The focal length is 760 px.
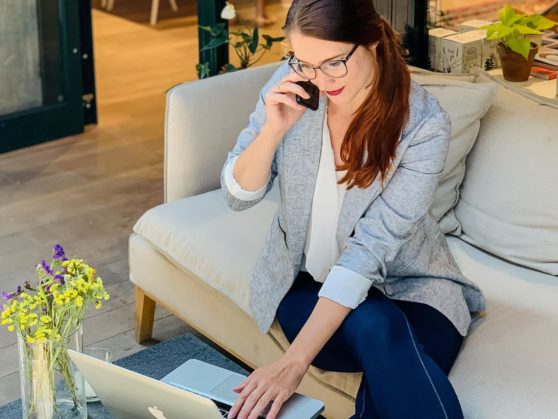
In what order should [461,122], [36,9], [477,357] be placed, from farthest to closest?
[36,9], [461,122], [477,357]

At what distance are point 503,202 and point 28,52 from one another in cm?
256

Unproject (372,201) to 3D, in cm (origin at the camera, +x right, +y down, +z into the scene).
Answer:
(18, -1, 147)

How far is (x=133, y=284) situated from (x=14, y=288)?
1.20ft

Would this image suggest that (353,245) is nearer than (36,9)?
Yes

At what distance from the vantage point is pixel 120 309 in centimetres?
230

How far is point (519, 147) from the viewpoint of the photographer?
1.74 meters

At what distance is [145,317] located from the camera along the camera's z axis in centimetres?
210

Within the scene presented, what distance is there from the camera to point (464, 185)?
186 cm

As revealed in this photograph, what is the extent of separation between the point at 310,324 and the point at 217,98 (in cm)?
88

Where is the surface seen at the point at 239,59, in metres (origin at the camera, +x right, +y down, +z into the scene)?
(-0.16, -0.60, 3.03)

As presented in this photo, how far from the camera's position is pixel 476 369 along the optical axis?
1.41m

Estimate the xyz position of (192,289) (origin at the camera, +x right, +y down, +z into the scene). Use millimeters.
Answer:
(-212, 197, 1867)

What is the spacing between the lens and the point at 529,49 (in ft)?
6.88

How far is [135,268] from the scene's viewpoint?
204cm

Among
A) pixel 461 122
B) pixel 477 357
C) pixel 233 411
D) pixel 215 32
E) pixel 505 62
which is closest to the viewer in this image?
pixel 233 411

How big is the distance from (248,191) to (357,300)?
306mm

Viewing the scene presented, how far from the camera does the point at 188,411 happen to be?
1.14 meters

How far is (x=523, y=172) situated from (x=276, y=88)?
66 cm

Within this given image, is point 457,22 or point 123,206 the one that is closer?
point 457,22

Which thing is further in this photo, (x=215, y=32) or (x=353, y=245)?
(x=215, y=32)

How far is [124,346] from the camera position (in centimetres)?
211

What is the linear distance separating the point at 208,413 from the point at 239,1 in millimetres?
2393
